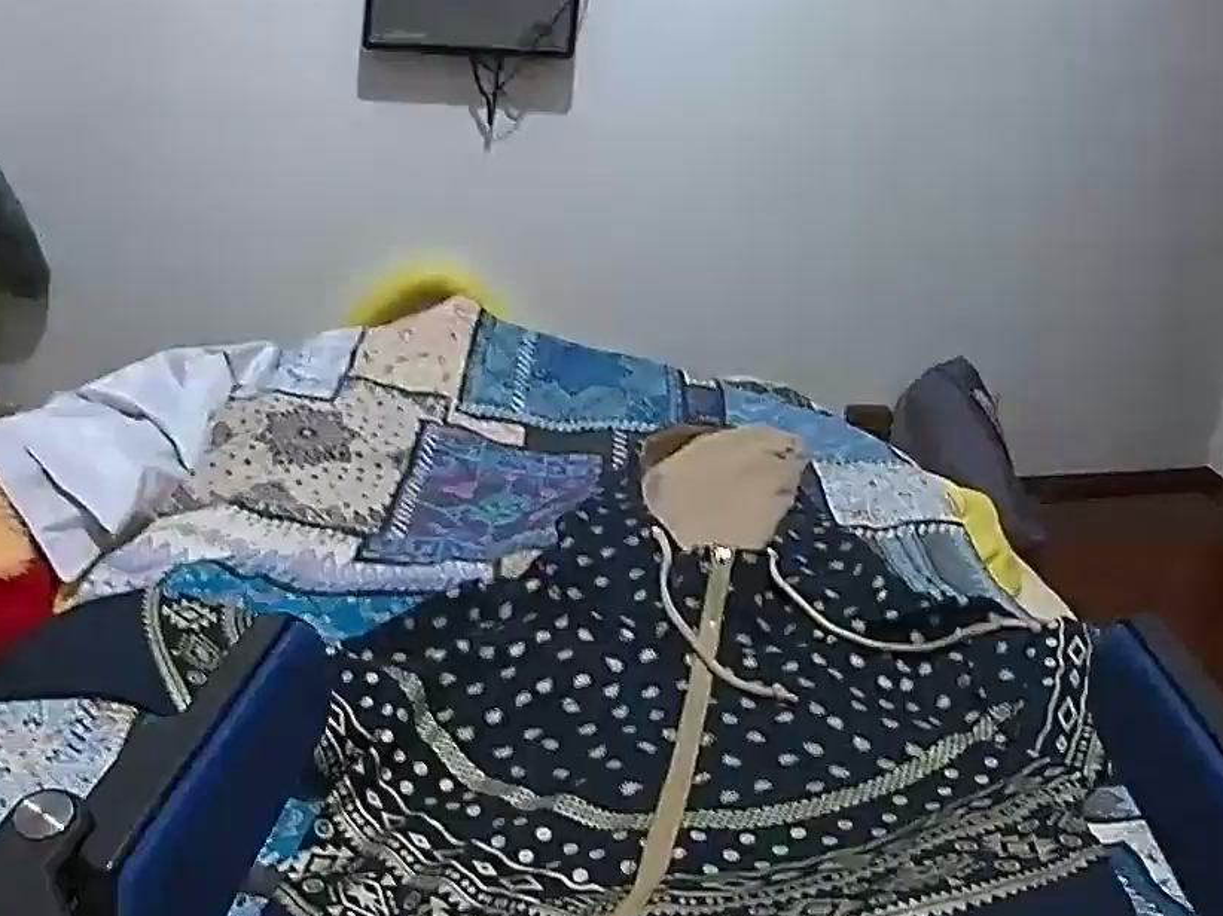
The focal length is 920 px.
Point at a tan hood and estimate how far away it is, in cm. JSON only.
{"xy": [722, 478], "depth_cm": 79.1}
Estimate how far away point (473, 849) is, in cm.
43.6
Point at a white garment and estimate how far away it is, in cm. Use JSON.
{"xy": [115, 460], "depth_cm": 75.9}
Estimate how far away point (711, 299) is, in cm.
193.7
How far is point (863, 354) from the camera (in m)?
2.064
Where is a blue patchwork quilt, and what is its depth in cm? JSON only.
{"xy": [436, 448], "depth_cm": 92.4}
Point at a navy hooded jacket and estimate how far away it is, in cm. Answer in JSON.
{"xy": [710, 894], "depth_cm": 38.2}
